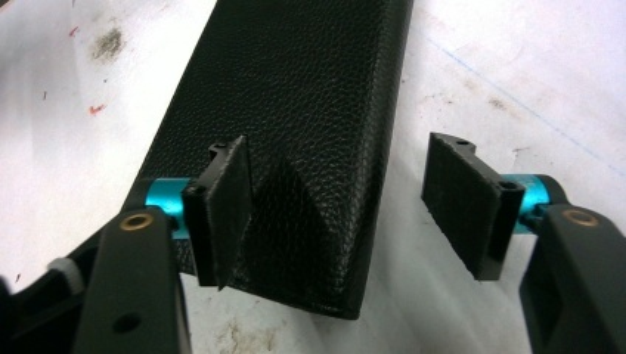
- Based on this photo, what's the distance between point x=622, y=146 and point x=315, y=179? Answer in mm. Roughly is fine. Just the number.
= 89
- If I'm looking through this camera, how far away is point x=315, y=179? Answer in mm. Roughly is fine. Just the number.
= 96
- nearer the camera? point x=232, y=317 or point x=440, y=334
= point x=440, y=334
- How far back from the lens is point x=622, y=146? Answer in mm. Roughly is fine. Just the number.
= 92
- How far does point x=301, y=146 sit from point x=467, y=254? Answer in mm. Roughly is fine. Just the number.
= 55
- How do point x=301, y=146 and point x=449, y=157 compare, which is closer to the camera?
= point x=449, y=157
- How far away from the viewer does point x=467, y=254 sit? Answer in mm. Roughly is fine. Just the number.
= 76
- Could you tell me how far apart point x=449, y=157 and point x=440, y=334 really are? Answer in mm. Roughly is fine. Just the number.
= 49
